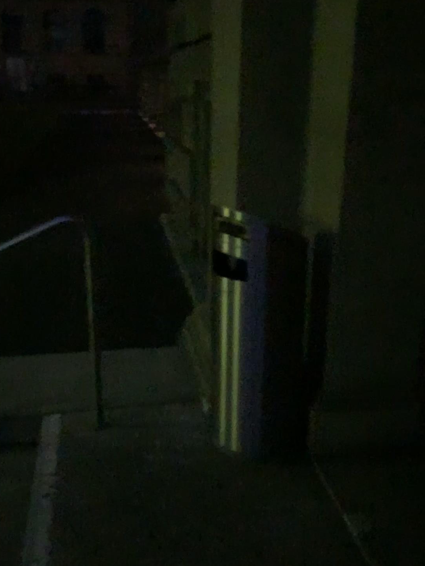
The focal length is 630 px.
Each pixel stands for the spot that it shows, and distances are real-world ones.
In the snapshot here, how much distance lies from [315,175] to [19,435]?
1.78 metres

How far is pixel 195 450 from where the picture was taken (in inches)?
104

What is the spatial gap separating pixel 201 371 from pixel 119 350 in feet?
2.06

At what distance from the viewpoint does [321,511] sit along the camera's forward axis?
7.49 ft

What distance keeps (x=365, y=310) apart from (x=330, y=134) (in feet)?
2.31

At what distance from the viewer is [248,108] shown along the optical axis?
8.62 feet

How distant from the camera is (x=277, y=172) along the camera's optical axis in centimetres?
275

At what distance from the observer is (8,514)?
8.12 feet

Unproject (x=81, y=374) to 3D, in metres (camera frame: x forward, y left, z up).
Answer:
(3.27, 0.68, -0.48)

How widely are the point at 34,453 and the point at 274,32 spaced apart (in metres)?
2.09

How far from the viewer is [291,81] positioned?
8.68 feet

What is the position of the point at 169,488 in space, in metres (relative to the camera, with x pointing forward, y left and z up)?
(2.40, 0.17, -0.78)

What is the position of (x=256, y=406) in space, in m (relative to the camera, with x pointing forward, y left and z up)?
(2.51, -0.18, -0.49)

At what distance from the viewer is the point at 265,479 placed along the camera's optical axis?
8.08 feet

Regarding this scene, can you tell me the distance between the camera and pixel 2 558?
226 centimetres

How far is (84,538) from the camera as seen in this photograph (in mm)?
2141
